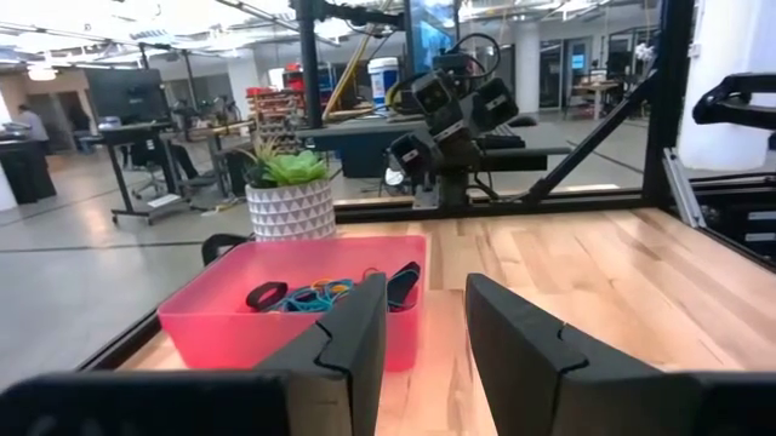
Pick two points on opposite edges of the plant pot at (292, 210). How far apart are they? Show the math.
True size ≈ 12.7 cm
Edges: (250, 214), (332, 208)
Apparent size = sqrt((332 - 250)^2 + (214 - 208)^2) = 82 px
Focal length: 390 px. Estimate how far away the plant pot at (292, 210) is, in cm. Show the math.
Distance from the camera = focal length * true size / apparent size = 390 * 12.7 / 82 = 60.4 cm
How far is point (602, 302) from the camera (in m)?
0.432
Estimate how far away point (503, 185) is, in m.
0.918
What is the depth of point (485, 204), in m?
0.778
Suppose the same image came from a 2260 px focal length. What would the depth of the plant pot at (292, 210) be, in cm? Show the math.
Distance from the camera = focal length * true size / apparent size = 2260 * 12.7 / 82 = 350.0 cm
